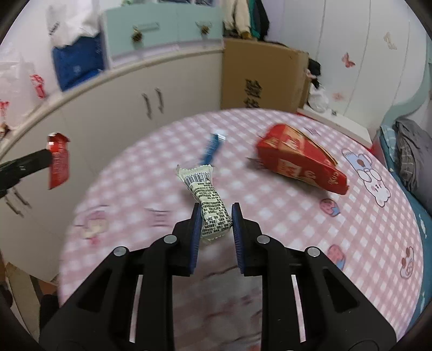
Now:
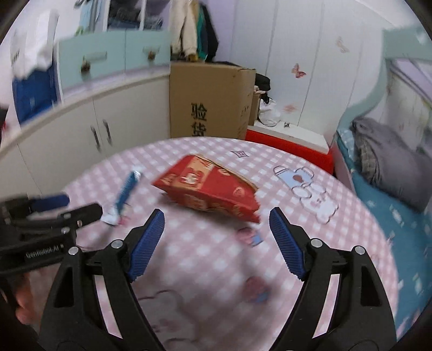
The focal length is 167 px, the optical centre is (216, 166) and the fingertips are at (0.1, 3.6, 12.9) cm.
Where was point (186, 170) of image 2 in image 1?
[284, 136]
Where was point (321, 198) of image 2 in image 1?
[378, 185]
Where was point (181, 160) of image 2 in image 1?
[273, 127]
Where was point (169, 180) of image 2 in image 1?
[274, 143]
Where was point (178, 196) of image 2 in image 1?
[271, 162]
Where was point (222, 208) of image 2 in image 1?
[311, 177]
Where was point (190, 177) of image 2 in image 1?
[290, 143]
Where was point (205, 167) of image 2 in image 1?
[298, 136]
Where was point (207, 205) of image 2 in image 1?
[300, 172]
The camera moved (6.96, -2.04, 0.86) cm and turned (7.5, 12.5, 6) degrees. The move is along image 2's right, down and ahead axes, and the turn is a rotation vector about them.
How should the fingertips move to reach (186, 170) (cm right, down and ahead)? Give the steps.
Match in image 1: (284, 136)
Lens distortion: too large to triangulate
Estimated depth ≈ 18.8 cm
Right of the camera = (x - centre x) * depth / focal length = (186 - 216) * 18.8 / 167 = -3.4 cm
Down from the camera = (y - centre y) * depth / focal length = (170 - 166) * 18.8 / 167 = 0.5 cm
Offset = (right, down, depth) - fingertips = (-3.4, 0.5, 18.8) - (0.1, 3.6, 12.9) = (-3.5, -3.1, 5.9) cm
Would the fingertips close on that exact spot? no
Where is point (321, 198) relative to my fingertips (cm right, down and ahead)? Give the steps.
Match in image 1: (378, 185)
Lens distortion: too large to triangulate
Estimated depth ≈ 23.3 cm
Right of the camera ≈ 17.3 cm
Down from the camera ≈ 5.3 cm
Offset = (right, down, depth) - fingertips = (17.3, 5.3, 23.3) - (0.1, 3.6, 12.9) = (17.2, 1.7, 10.4) cm
Would the fingertips close on that exact spot? no
